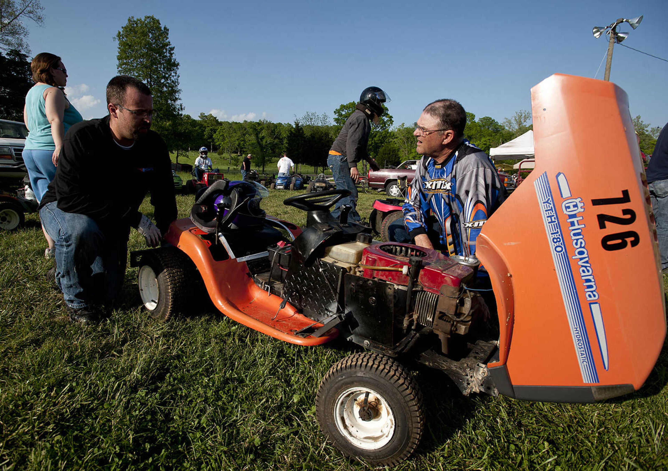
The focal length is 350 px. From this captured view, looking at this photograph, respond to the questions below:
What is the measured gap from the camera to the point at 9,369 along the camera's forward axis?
2.34 meters

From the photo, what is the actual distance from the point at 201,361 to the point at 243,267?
2.77 ft

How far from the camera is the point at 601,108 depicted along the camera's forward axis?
5.17ft

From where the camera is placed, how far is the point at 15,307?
316cm

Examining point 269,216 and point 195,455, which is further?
point 269,216

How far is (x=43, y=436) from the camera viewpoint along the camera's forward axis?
6.18 feet

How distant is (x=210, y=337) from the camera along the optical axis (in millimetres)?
2994

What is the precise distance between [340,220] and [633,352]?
5.85ft

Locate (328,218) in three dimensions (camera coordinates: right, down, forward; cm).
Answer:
(-4, -12, 257)

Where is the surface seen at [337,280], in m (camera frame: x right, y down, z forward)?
(0.02, 0.30, 2.36)

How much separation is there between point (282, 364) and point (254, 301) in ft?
2.05

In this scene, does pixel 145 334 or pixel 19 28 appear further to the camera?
pixel 19 28

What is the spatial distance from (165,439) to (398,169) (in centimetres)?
1767

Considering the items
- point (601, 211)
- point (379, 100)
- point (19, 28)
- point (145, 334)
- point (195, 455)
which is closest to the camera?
point (601, 211)

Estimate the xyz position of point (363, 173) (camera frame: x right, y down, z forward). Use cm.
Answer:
(248, -518, 2947)

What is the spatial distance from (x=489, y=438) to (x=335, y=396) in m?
0.95

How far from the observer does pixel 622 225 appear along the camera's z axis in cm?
154

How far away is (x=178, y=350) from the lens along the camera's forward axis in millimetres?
2758

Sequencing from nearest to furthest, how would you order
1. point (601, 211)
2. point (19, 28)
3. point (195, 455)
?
point (601, 211) → point (195, 455) → point (19, 28)

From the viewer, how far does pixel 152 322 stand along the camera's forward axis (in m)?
3.11

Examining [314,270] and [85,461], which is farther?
[314,270]

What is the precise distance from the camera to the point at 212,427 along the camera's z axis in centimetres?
208

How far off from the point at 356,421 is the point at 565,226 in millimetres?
1525
